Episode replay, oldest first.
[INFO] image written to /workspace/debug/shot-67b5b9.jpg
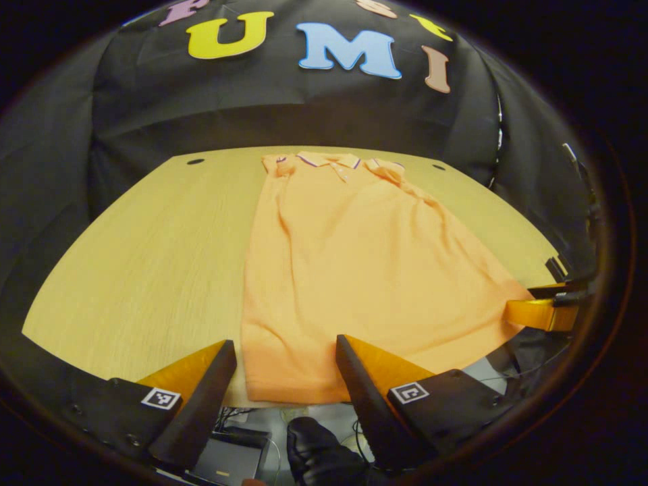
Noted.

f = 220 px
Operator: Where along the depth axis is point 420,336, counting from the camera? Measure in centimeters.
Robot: 17.7
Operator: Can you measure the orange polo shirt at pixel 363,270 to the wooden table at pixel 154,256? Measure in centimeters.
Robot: 26.4
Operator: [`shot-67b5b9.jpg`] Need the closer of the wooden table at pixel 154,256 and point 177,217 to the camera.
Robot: wooden table at pixel 154,256
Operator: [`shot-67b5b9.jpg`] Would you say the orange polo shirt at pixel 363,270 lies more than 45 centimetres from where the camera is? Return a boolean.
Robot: false
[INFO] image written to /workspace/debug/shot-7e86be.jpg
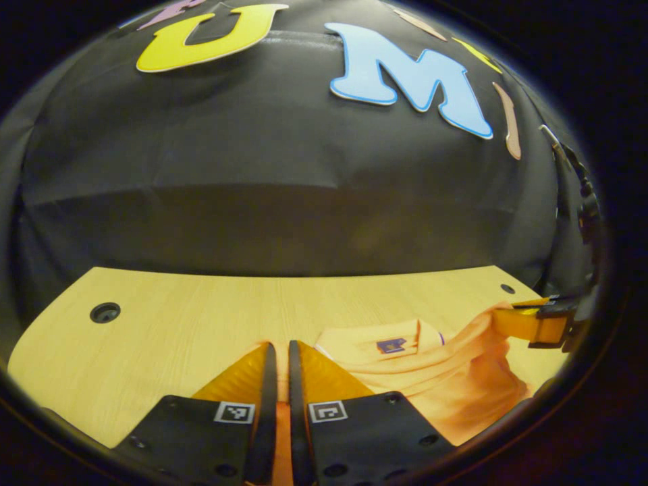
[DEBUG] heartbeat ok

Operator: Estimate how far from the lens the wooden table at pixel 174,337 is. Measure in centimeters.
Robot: 18.4
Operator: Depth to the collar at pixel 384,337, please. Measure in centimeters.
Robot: 25.5
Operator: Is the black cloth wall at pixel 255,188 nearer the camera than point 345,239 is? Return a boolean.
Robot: true
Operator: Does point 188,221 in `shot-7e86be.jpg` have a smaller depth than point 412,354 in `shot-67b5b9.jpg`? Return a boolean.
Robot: false
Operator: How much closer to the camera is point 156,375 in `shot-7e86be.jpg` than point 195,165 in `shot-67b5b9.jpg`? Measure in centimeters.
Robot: 38.9
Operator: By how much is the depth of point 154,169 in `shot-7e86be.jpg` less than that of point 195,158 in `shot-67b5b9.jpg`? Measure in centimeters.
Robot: 31.7
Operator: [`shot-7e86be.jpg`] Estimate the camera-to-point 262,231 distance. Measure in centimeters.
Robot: 34.8
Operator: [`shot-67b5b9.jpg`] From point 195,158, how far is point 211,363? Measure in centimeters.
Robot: 73.2
